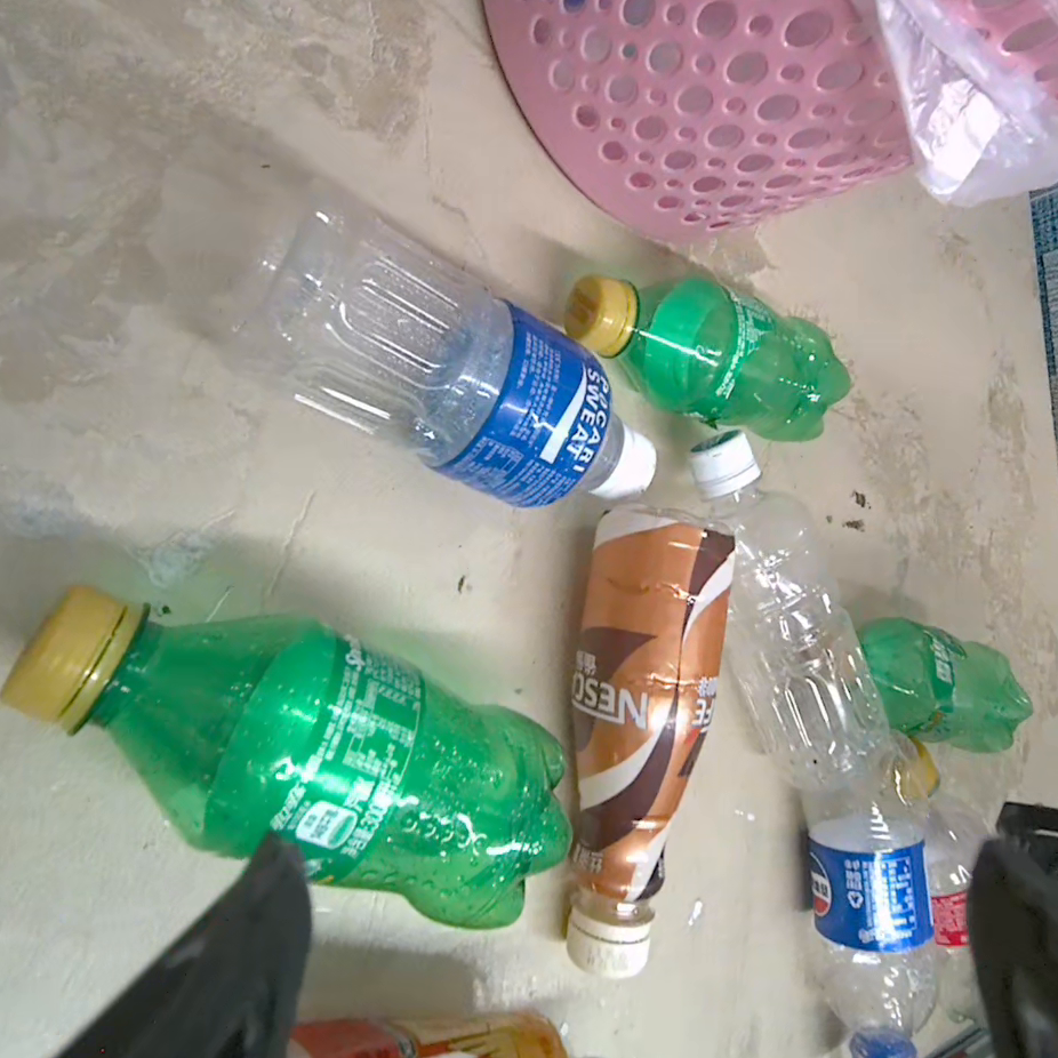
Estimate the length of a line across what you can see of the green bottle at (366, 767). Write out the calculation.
Actual size ≈ 15.4 cm
Edges: (18, 661), (569, 830)
Size in the image = √((569 − 18)² + (830 − 661)²) = 576 px
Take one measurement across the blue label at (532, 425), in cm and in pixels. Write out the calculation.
Actual size ≈ 5.8 cm
Edges: (501, 498), (569, 340)
Size in the image = √((569 − 501)² + (498 − 340)²) = 172 px
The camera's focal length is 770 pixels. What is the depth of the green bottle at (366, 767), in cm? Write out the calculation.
Depth = focal length × actual size / size in the image = 770 × 15.4 / 576 = 20.6 cm
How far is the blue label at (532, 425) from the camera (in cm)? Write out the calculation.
Depth = focal length × actual size / size in the image = 770 × 5.8 / 172 = 26.0 cm
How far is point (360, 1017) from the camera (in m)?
0.233
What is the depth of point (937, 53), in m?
0.237
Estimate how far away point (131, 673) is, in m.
0.188
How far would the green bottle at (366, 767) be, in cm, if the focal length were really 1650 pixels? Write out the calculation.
Depth = focal length × actual size / size in the image = 1650 × 15.4 / 576 = 44.1 cm
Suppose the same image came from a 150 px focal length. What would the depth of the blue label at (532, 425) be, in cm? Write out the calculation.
Depth = focal length × actual size / size in the image = 150 × 5.8 / 172 = 5.1 cm
